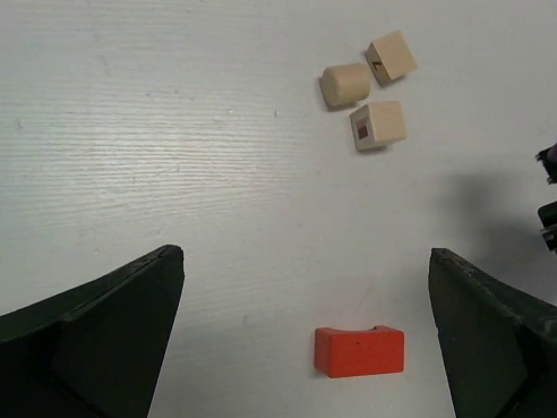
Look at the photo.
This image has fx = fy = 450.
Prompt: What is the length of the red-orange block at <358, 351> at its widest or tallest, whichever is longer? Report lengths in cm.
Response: 6.6 cm

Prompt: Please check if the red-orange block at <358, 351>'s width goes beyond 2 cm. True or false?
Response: true

